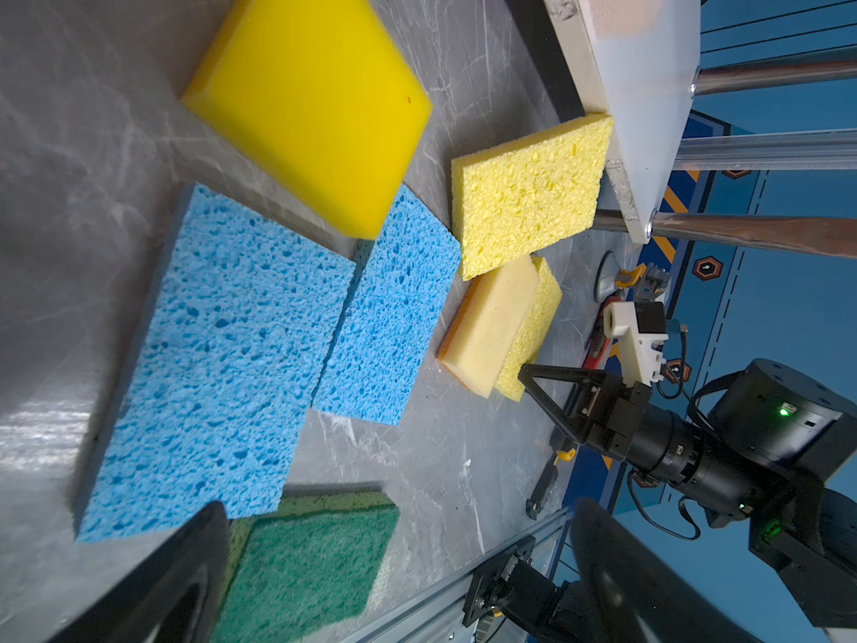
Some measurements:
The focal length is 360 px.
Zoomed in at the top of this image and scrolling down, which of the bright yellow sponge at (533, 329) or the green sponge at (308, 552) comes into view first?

the bright yellow sponge

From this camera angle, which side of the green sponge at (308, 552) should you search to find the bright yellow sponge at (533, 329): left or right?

right

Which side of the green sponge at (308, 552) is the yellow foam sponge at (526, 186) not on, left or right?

left

